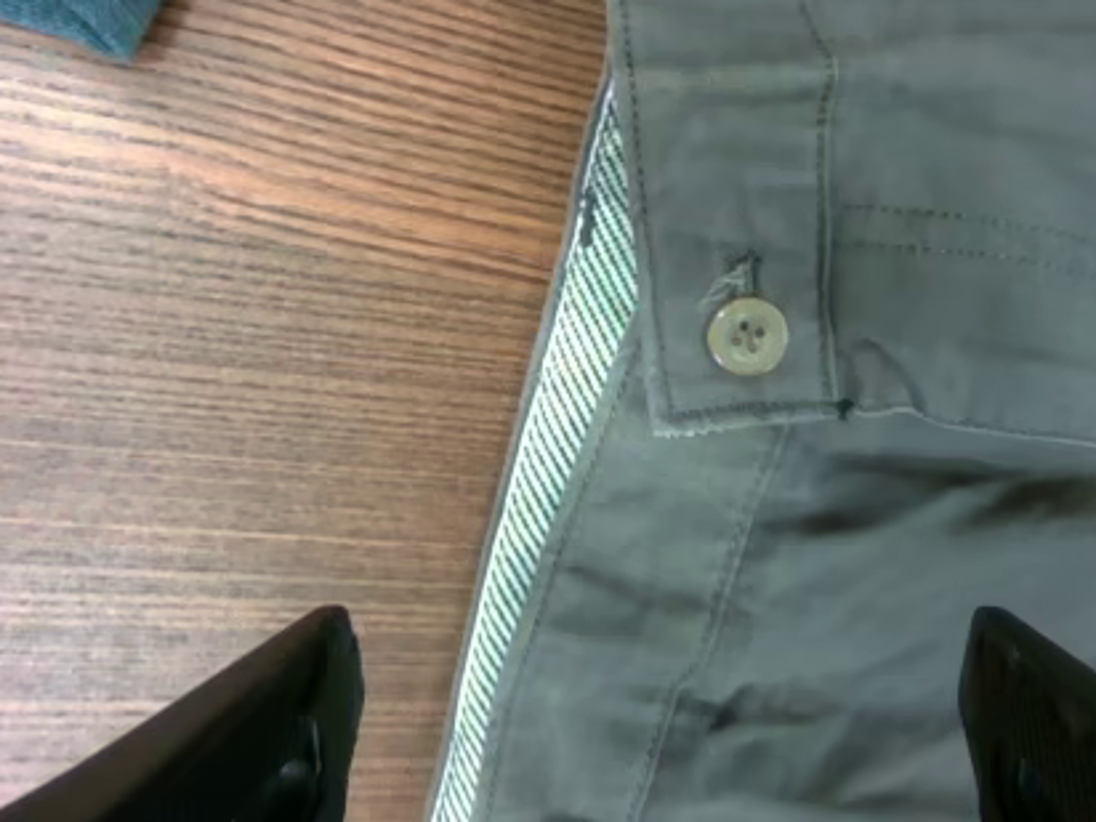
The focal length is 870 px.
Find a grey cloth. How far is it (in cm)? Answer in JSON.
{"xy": [1068, 118], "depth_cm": 17.9}
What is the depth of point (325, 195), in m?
0.154
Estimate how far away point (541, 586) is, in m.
0.174
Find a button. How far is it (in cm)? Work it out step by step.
Pixel: (748, 328)
Edge pixels: (708, 336), (786, 336)
Apparent span = 786 - 708 = 78 px
True span ≈ 1.5 cm
Depth = focal length × true span / apparent span = 870 × 1.5 / 78 = 16.7 cm
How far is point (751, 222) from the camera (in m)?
0.165
